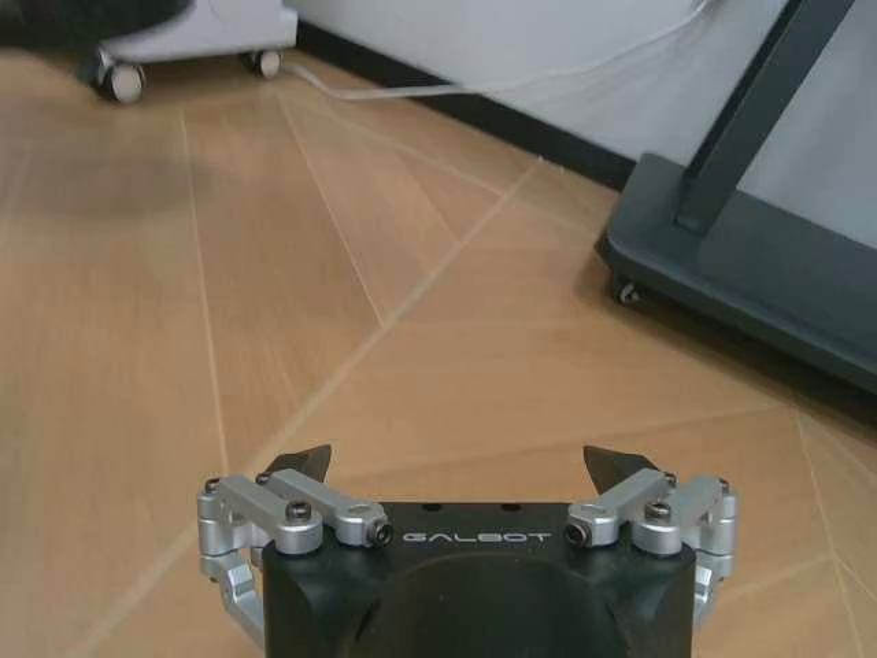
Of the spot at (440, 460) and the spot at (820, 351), the spot at (820, 351) is higher.
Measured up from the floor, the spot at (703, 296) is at 7cm.
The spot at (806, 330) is 8cm above the floor.
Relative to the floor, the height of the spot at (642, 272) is 7cm.
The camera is 28cm above the floor.
